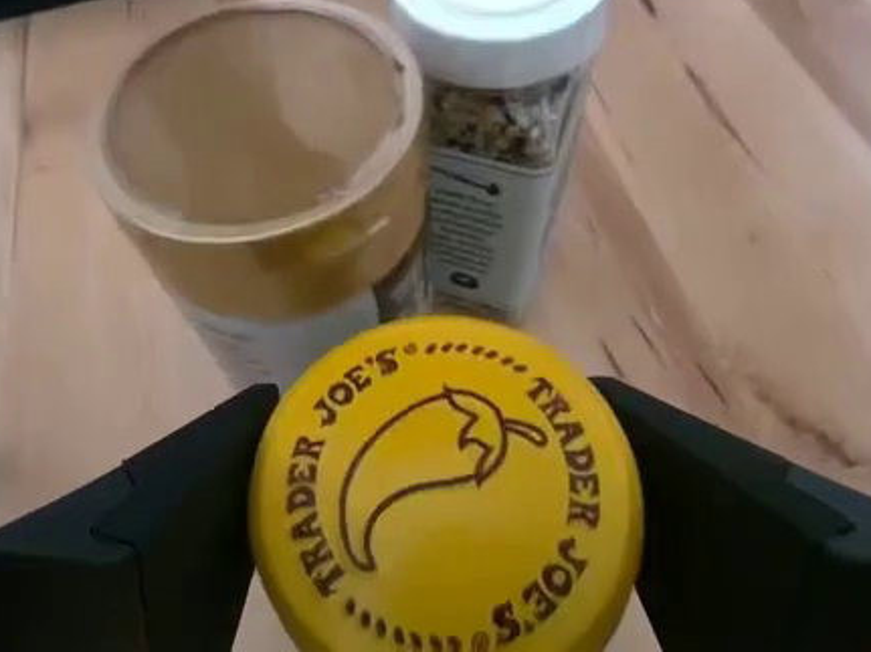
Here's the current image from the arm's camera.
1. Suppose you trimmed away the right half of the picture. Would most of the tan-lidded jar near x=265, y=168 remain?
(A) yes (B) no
(A) yes
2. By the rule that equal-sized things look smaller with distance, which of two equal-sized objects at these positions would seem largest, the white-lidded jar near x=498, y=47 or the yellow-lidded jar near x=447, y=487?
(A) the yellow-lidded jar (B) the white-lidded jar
(A) the yellow-lidded jar
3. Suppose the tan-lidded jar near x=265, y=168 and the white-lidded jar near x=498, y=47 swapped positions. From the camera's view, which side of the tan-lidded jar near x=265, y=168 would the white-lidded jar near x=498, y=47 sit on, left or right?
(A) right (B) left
(B) left
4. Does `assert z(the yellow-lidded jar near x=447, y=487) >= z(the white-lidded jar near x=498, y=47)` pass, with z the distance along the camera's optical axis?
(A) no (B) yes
(A) no
